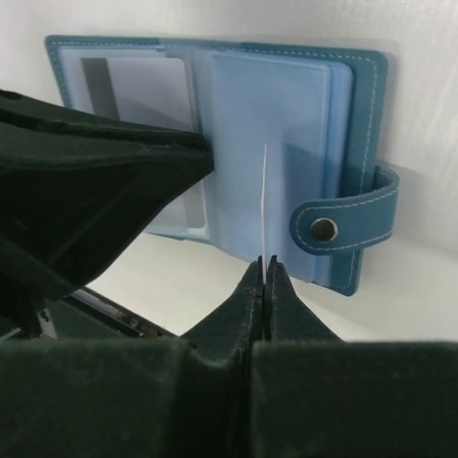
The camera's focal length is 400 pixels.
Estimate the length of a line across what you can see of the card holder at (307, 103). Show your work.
Actual size ≈ 9.9 cm
Opposite edges: (214, 245), (226, 44)
Apparent size = sqrt((226 - 214)^2 + (245 - 44)^2) = 201 px
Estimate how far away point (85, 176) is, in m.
0.143
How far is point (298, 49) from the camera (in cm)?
15.2
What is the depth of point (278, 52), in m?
0.154
